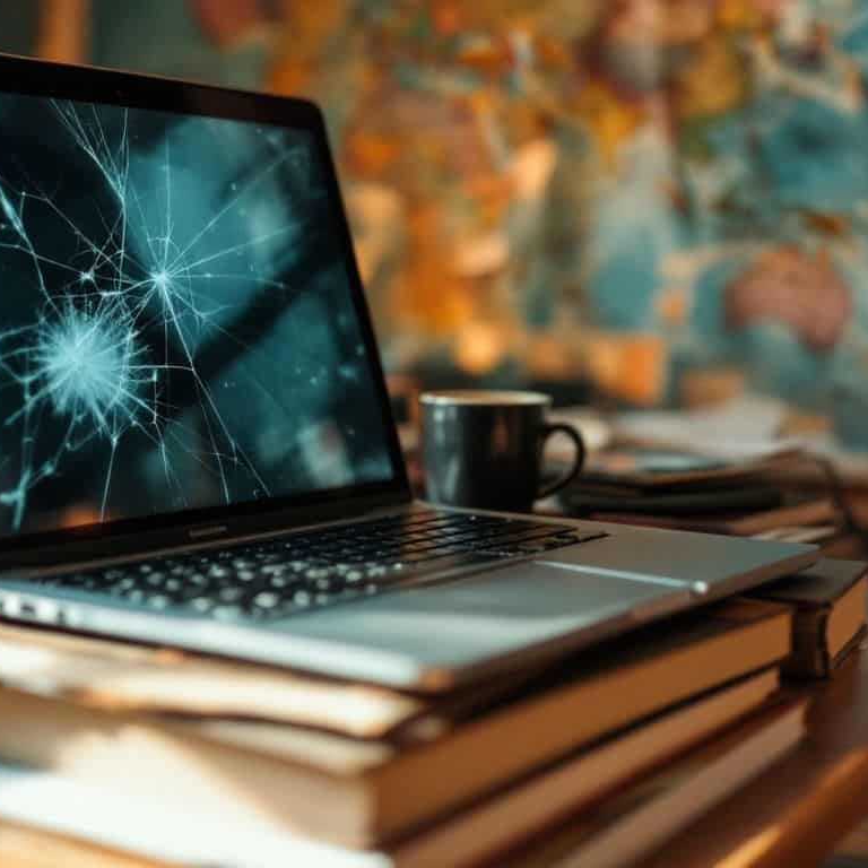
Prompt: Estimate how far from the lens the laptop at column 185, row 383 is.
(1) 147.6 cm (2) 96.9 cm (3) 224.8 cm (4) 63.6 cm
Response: (2) 96.9 cm

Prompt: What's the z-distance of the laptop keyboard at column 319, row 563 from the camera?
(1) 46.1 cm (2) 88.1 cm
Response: (2) 88.1 cm

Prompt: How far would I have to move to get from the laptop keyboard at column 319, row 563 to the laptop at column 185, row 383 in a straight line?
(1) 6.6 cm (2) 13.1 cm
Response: (2) 13.1 cm

